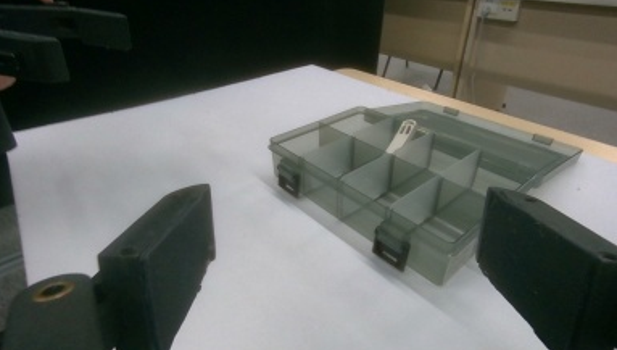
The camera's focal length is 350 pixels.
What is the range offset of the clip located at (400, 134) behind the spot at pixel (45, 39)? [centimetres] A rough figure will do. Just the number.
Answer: 15
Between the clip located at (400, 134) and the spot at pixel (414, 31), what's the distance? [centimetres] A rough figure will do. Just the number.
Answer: 165
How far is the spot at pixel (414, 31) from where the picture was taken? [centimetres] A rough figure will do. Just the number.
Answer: 178
